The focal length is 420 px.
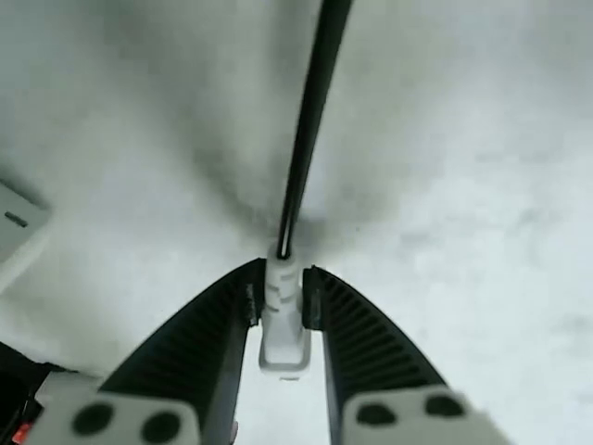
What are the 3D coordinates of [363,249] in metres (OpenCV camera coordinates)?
(0.017, 0.008, 0.124)

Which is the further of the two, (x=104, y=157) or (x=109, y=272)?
(x=109, y=272)

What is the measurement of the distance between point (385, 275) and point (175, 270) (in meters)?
0.076

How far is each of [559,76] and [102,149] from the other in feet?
0.371

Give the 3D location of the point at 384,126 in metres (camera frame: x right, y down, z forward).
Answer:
(0.018, -0.022, 0.095)

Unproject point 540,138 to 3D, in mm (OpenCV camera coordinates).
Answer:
(50, -18, 89)

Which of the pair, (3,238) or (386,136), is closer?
(386,136)

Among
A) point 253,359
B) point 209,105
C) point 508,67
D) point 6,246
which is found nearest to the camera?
point 508,67

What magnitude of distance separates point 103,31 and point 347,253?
0.085 metres

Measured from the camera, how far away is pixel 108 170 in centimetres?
12.4

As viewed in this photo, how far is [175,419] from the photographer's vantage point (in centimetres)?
7.2

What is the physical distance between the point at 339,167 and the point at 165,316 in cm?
11.1

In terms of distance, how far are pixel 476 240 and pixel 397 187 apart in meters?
0.027

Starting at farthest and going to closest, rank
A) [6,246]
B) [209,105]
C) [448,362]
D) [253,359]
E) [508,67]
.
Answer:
[253,359], [448,362], [6,246], [209,105], [508,67]

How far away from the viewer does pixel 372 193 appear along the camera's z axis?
0.358 feet

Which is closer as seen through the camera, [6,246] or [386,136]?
[386,136]

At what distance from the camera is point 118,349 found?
205 millimetres

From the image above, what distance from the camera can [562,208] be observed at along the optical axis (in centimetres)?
10.0

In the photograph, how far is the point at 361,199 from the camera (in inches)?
4.38

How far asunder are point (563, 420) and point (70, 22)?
21.2 centimetres

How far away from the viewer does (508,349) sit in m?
0.143

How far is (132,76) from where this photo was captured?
10.0cm

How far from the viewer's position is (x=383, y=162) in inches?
4.01
